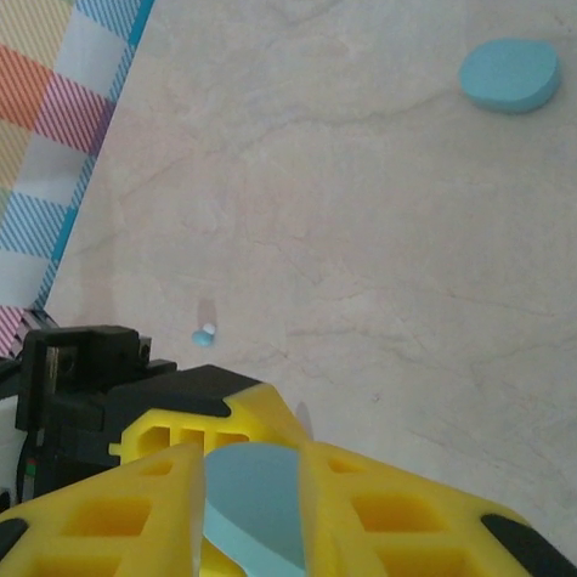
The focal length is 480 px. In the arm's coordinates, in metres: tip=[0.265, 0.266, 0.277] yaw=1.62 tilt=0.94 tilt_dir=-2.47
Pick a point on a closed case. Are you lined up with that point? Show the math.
Closed case: pixel (510, 75)
Spot straight below the gripper: (517, 426)
Offset right in the picture ≈ 0.033 m
Offset up in the picture ≈ 0.218 m
Picture right, in the arm's axes = (cos(yaw), sin(yaw)) = (cos(1.62), sin(1.62)) = (-0.049, 0.999)
Picture up, in the arm's axes = (-sin(yaw), cos(yaw)) = (-0.999, -0.049)
Move = offset right × picture right + offset up × picture up = 0.033 × (-0.049, 0.999) + 0.218 × (-0.999, -0.049) = (-0.219, 0.022) m
Target = tip + move = (0.265, 0.266) + (-0.219, 0.022) = (0.046, 0.288) m
Distance to move = √((-0.219)² + 0.022²) = 0.220 m
Lined up (within 0.02 m)? 0.220 ≥ 0.02, so no
